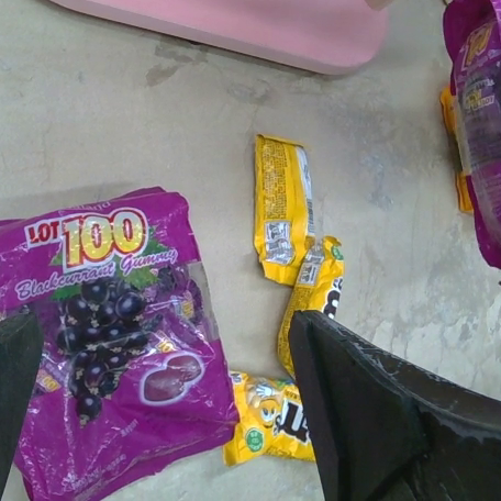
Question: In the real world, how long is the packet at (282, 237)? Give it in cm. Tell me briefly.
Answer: Somewhere around 11.8 centimeters.

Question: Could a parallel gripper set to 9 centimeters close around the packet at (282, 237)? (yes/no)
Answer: Yes

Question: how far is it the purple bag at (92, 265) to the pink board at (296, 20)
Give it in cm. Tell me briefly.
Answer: Roughly 30.0 centimeters in a straight line.

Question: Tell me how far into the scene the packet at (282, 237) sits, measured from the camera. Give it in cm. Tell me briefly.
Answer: 38.1 centimeters.

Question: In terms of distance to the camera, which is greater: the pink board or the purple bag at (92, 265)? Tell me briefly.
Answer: The pink board is further.

